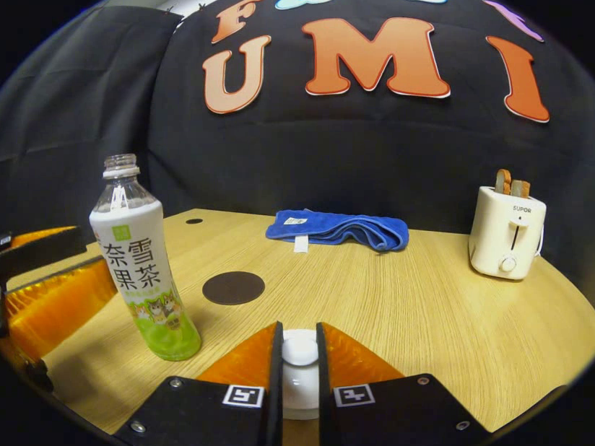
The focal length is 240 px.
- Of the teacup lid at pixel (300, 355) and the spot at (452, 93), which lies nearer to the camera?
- the teacup lid at pixel (300, 355)
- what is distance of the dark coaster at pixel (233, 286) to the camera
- 31.9 centimetres
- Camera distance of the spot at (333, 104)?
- 49.8 centimetres
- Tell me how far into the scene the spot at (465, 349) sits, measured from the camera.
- 15.7 centimetres
